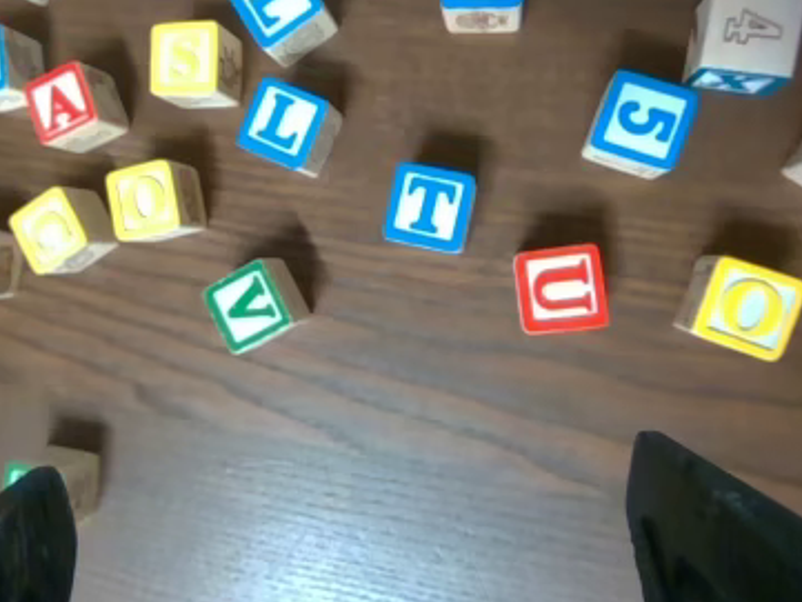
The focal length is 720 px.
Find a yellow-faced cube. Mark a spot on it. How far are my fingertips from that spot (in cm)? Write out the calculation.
Where the fingertips would meet: pixel (324, 512), depth ≈ 9.5 cm
Yellow-faced cube: pixel (745, 298), depth ≈ 24.8 cm
Ahead = object depth − fingertip depth = 24.8 − 9.5 = 15.3 cm
Right of the fingertips ≈ 14.5 cm
Down from the fingertips ≈ -1.7 cm
Distance = √(ahead² + right² + down²) = √(15.3² + 14.5² + (-1.7)²) = 21.1 cm
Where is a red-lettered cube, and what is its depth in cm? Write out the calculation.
Position in the image: (563, 303)
Edge pixels: (519, 295), (605, 285)
Apparent size = √((605 − 519)² + (295 − 285)²) = 87 px
Actual size ≈ 3.1 cm
Distance from the camera = focal length × actual size ÷ apparent size = 720 × 3.1 ÷ 87 = 25.7 cm
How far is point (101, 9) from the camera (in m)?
0.34
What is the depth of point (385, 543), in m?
0.31
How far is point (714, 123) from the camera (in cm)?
27.9
